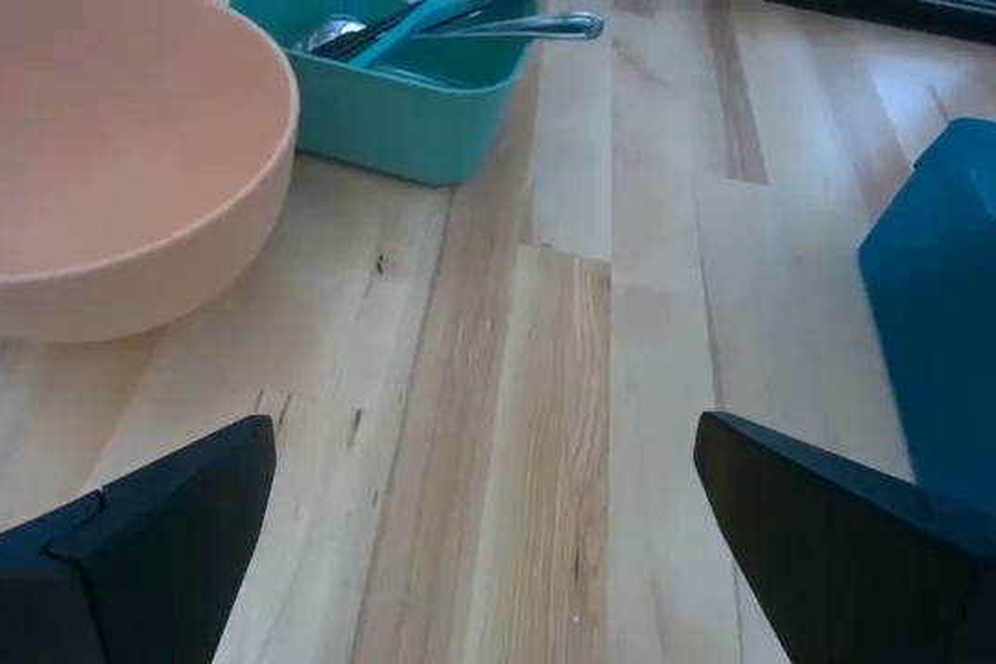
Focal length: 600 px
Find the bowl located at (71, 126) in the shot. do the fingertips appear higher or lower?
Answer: In the shot, the fingertips appear lower than the bowl located at (71, 126).
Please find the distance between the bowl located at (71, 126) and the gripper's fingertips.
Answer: The fingertips are 9.2 in from the bowl located at (71, 126).
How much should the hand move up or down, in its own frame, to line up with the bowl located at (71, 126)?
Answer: The TCP, moving up or down in the gripper's own frame to center on the bowl located at (71, 126), needs to go 2.1 in up.
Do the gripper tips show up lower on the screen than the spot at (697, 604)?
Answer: No.
